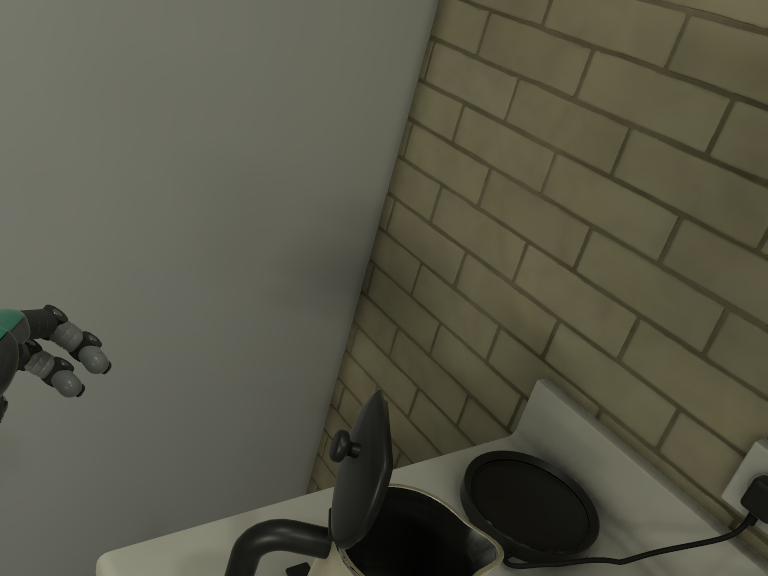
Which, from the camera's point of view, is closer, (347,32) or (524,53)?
(524,53)

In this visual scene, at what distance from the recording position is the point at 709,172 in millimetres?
806

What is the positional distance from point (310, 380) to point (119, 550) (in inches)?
29.39

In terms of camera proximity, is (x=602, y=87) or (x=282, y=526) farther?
(x=602, y=87)

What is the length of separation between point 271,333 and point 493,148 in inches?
21.26

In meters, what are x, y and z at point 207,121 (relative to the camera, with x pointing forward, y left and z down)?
(1.030, 0.260, -0.245)

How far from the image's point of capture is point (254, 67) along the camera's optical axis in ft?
3.373

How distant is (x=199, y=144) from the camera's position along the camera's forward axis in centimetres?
104.1

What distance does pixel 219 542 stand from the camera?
0.747m

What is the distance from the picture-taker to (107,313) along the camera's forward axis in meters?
1.099

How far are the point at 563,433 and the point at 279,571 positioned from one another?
1.463 ft

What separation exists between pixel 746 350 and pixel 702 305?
7.0 cm

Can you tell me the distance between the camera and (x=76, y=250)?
1018 mm

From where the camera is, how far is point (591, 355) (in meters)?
0.956

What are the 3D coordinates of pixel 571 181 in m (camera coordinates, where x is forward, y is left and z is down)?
(0.961, -0.258, -0.146)

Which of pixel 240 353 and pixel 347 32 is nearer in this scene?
pixel 347 32

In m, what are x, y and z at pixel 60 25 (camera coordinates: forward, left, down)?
(0.860, 0.398, -0.323)

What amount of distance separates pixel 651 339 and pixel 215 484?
94.7cm

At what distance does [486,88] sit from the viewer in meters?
1.076

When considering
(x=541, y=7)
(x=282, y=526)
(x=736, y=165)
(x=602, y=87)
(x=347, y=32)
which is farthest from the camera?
(x=347, y=32)

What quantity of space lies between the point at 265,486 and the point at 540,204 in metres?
0.906

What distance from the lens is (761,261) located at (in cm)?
76.6

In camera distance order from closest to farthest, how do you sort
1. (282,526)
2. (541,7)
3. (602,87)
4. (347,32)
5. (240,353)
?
(282,526) → (602,87) → (541,7) → (347,32) → (240,353)
